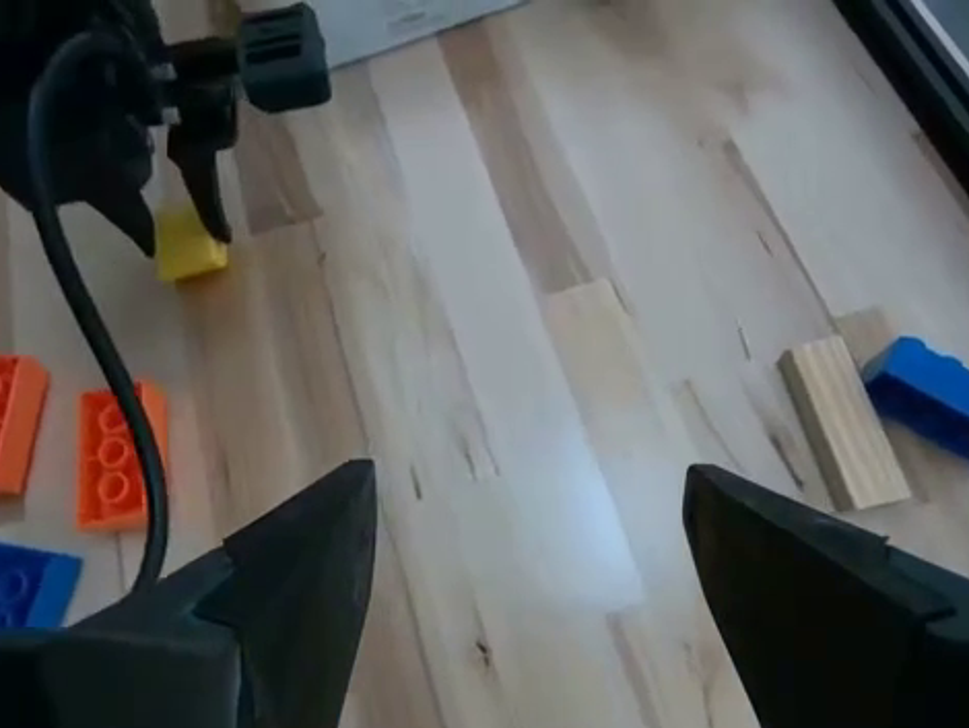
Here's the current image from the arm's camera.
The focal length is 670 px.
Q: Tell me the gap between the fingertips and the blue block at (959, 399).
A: Distance is 247mm.
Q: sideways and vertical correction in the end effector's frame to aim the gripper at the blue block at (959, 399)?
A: The gripper should go 187mm to the right and 48mm down.
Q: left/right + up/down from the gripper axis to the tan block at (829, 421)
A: To center the tan block at (829, 421) on the tool axis, the gripper moves 143mm to the right and 63mm down.
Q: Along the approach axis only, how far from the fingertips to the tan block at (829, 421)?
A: Still 166mm.
